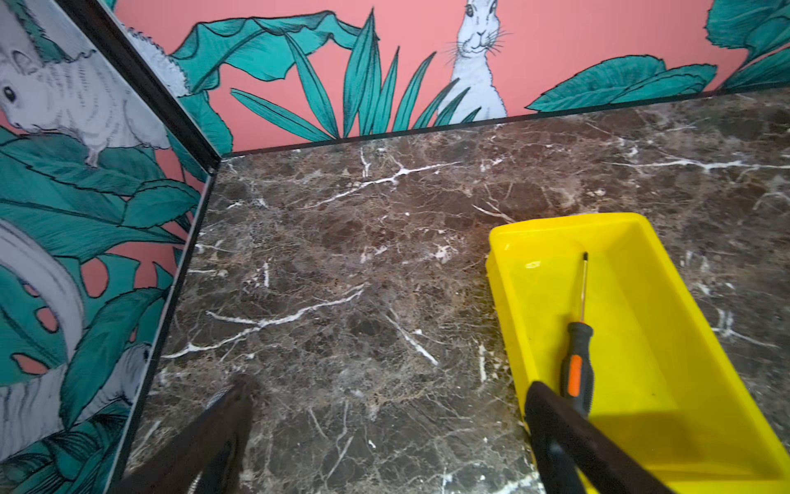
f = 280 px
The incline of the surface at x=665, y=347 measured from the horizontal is 90°.
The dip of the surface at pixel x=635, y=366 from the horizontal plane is 2°.
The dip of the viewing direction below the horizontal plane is 60°.
